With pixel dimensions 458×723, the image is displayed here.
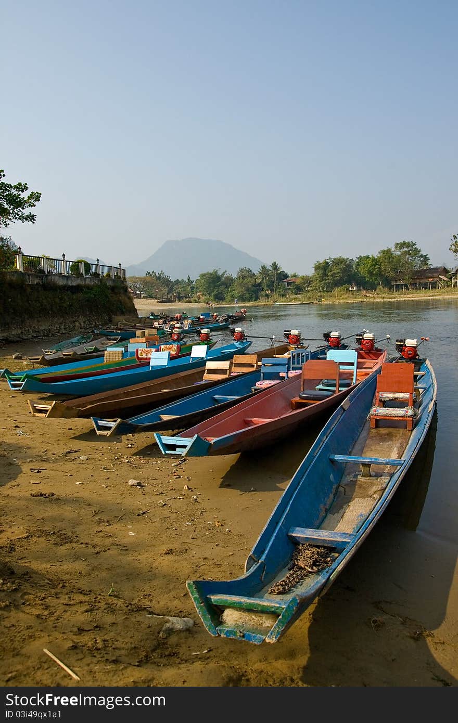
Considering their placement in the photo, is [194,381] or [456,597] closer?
[456,597]

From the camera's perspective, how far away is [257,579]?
11.4 ft

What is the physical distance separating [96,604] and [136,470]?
331 centimetres

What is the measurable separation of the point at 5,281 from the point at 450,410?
19.1 metres

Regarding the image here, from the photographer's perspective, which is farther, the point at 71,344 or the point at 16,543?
the point at 71,344

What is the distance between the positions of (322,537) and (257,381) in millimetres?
7271

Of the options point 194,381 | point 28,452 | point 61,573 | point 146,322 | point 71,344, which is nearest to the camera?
point 61,573

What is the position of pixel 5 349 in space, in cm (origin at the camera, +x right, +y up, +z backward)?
(-871, 48, -1967)

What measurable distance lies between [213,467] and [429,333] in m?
23.3

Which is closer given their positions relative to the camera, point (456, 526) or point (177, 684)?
point (177, 684)

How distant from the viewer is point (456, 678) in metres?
3.28

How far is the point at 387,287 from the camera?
78.4 meters

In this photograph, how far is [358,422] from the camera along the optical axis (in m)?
7.89

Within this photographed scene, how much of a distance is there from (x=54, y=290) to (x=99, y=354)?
1270 centimetres

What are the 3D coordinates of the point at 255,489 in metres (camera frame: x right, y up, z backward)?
(0.34, -1.64, -6.46)

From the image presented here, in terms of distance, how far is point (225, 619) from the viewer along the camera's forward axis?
295cm

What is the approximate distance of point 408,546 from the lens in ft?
17.2

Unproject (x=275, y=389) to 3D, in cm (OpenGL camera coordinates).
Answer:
(85, -51, -923)

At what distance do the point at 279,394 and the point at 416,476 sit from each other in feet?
8.97

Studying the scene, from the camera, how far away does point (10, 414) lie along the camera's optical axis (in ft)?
32.1

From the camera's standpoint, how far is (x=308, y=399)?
9305 millimetres

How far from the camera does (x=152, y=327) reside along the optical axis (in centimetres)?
2817

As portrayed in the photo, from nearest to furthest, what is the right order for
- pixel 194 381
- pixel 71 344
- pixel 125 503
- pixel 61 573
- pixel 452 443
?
pixel 61 573 < pixel 125 503 < pixel 452 443 < pixel 194 381 < pixel 71 344
